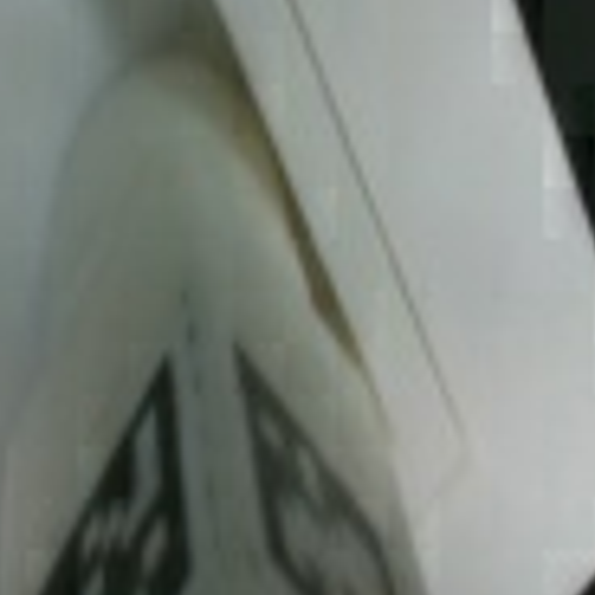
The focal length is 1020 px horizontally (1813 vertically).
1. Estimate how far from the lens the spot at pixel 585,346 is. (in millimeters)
approximately 133 millimeters
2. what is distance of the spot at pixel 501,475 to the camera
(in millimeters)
approximately 135 millimeters
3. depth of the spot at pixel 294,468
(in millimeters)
approximately 90 millimeters
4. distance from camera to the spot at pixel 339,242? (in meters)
approximately 0.122 meters
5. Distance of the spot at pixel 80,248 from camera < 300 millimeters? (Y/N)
Y
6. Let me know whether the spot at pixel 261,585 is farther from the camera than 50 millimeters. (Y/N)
Y
